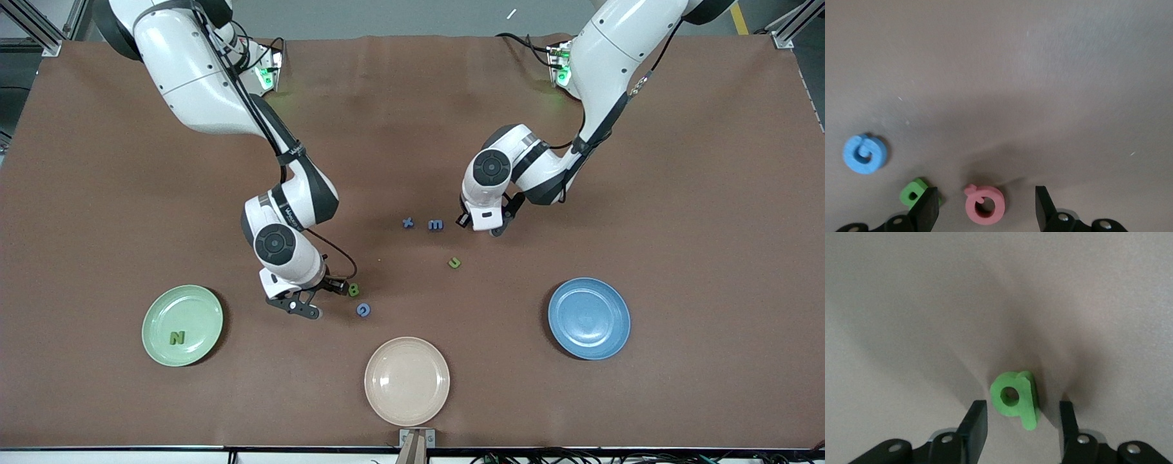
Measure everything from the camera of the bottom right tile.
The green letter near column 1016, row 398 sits 23 millimeters from the gripper's fingertips.
